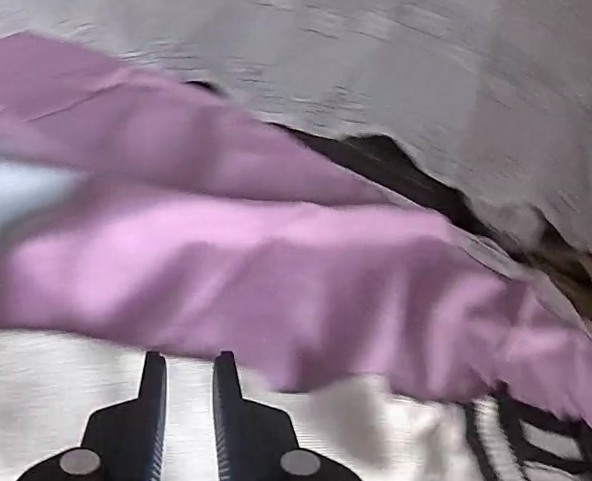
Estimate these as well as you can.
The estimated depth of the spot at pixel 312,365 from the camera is 30 cm.
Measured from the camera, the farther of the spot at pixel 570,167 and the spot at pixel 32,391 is the spot at pixel 570,167.
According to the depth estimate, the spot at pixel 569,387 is 42 cm from the camera.
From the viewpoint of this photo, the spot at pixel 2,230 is 25 cm away.
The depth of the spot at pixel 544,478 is 31 cm.
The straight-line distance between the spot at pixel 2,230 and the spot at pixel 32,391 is 12 cm.
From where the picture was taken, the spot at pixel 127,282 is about 27 cm away.
